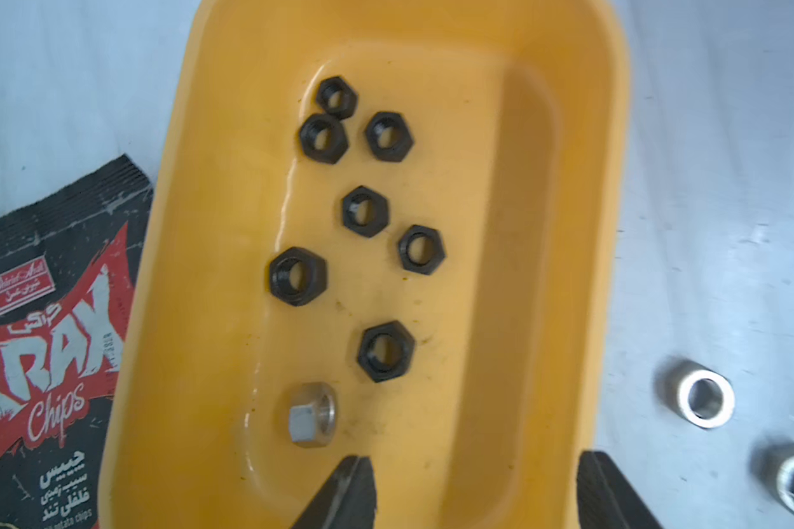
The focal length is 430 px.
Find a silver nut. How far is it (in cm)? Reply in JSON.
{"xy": [313, 402], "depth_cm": 18.8}
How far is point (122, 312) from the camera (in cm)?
20.2
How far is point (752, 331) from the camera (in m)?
0.194
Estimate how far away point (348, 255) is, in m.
0.202
